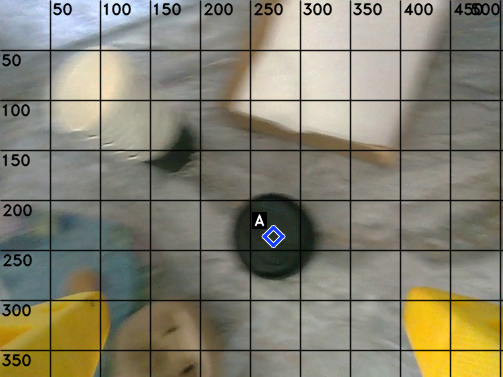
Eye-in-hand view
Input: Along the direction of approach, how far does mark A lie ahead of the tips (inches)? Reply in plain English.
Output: Still 7.2in.
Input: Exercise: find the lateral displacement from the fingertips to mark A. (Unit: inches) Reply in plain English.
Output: Should be 0.8in to the right.
